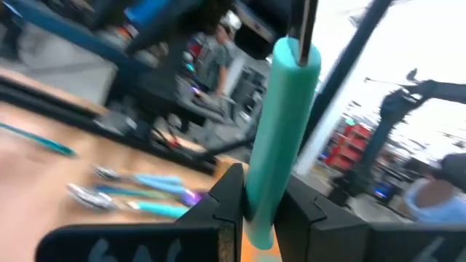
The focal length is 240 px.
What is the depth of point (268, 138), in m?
0.065
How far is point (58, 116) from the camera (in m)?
0.444
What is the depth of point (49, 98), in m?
0.472
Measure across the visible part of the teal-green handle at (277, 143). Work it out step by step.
Physical size ~ 1.2 cm
Endpoints: (255, 139), (297, 148)
Size in the image = sqrt((297 - 255)**2 + (148 - 139)**2) = 43 px
